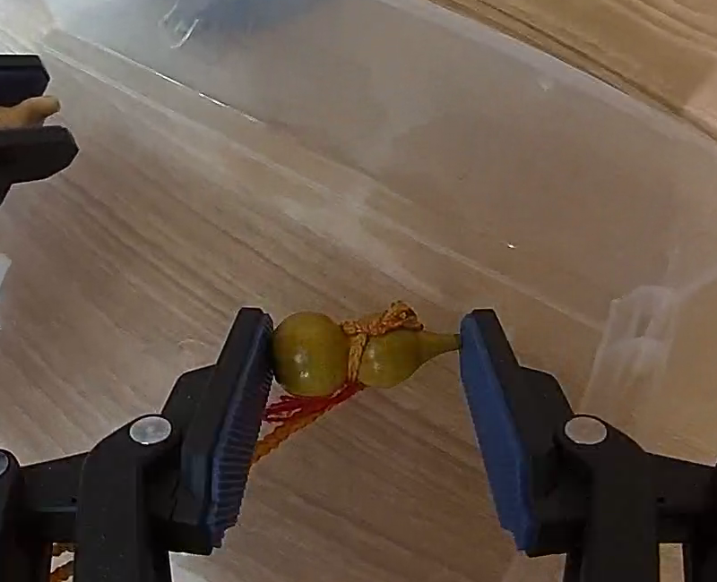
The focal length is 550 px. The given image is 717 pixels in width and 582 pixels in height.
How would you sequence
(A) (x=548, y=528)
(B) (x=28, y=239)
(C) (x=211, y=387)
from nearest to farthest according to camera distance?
(A) (x=548, y=528)
(C) (x=211, y=387)
(B) (x=28, y=239)

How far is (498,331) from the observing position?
0.107 meters

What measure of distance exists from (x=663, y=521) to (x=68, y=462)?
9.0 centimetres

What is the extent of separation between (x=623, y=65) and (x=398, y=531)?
179mm

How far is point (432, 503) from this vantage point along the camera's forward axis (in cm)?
16.9

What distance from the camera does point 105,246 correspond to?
0.182m

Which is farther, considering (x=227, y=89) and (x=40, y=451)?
(x=227, y=89)

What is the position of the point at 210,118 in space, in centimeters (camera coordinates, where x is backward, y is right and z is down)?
(-19.5, -5.6, -6.3)

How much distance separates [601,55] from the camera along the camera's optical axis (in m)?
0.176

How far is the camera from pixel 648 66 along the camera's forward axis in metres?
0.168

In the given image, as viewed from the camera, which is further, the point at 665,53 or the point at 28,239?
the point at 28,239

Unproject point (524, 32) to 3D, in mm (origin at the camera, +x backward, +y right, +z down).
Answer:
(-184, 63, -95)

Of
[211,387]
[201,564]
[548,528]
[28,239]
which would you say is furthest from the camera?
[28,239]

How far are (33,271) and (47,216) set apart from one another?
2.2 cm

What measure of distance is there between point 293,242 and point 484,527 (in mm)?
115

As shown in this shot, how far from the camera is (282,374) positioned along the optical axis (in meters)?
0.117

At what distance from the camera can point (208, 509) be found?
71mm

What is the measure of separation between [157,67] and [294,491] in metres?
0.164

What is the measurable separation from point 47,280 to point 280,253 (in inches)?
3.40

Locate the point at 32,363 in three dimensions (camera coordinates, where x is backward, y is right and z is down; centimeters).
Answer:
(-16.9, -11.2, 3.0)

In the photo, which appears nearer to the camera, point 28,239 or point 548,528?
point 548,528

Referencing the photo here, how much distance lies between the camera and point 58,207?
0.184 metres

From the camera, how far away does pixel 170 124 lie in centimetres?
19.3
